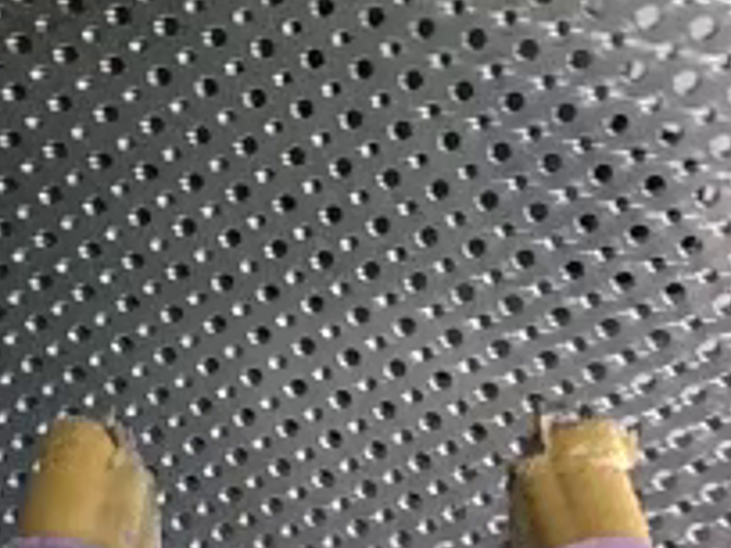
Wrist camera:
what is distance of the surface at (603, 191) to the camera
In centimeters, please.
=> Around 42.6 centimeters.
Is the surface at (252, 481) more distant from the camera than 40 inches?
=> no
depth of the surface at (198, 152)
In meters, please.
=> 0.442 meters or so.
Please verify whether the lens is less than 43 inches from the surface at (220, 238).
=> yes
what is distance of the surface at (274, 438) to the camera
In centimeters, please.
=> The surface at (274, 438) sits about 47.7 centimeters away.
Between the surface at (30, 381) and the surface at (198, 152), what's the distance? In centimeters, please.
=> About 13.6 centimeters, straight-line.
